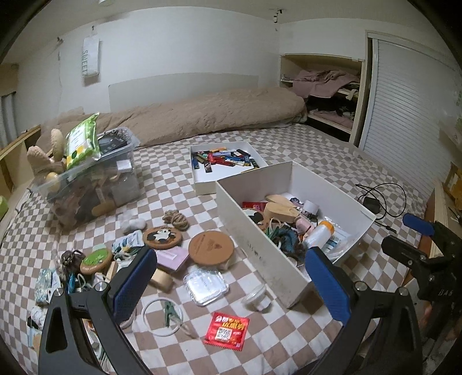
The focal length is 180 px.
Set the gripper width for the wooden lid: how wide is it?
(a) 365 mm
(b) 188 mm
(c) 97 mm
(d) 50 mm
c
What's the z-distance of the red packet from the camera?
(a) 238 mm
(b) 64 mm
(c) 123 mm
(d) 33 mm
a
In the actual world, the wooden lid near column 211, row 247 is how far from the red packet near column 226, row 331?
(a) 98 mm
(b) 175 mm
b
Which is further into the scene, the wooden lid or the bed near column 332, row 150?
(a) the wooden lid
(b) the bed
b
